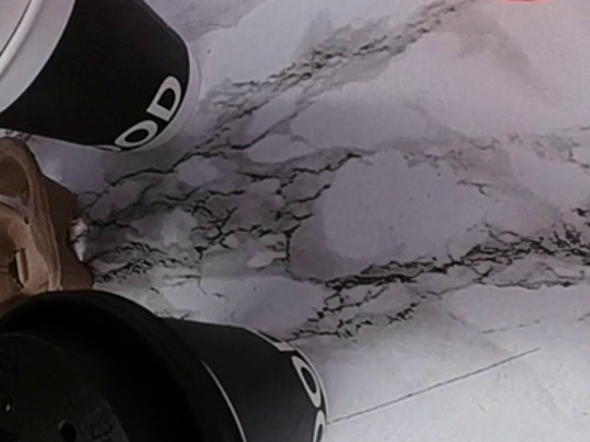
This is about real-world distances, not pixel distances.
Tell me the distance between the spot at <456, 3> and the spot at <504, 148>. -> 66 millimeters
Let me know the depth of the spot at <229, 187>. -> 223 millimeters
camera to the spot at <456, 3> distance pls -> 199 millimeters
What's the as-the-crow-flies distance from the spot at <229, 187> to the spot at <497, 169>? -> 111 millimeters
Give me the depth of the spot at <170, 30>. -> 211 millimeters
Tell me the distance from the camera to the spot at <485, 93>. -> 190 millimeters
